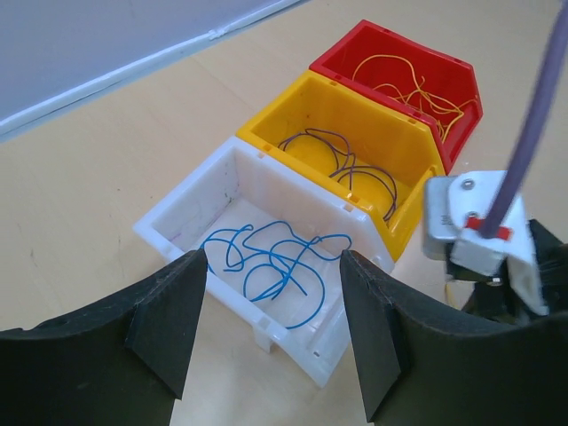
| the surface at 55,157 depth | 39 cm |
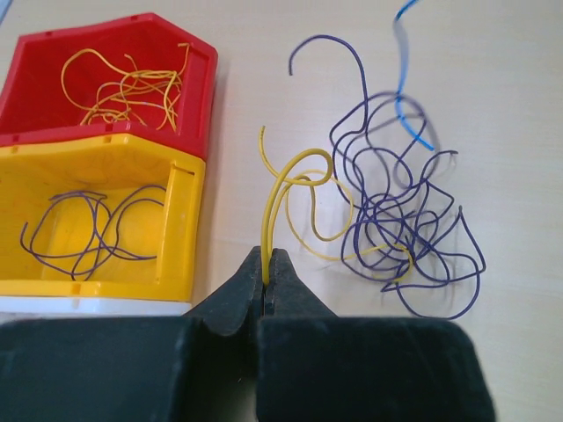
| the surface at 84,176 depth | 31 cm |
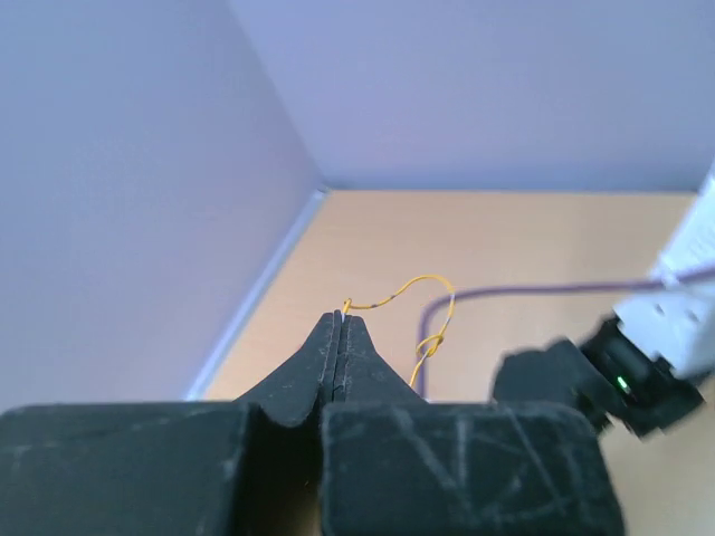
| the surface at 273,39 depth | 79 cm |
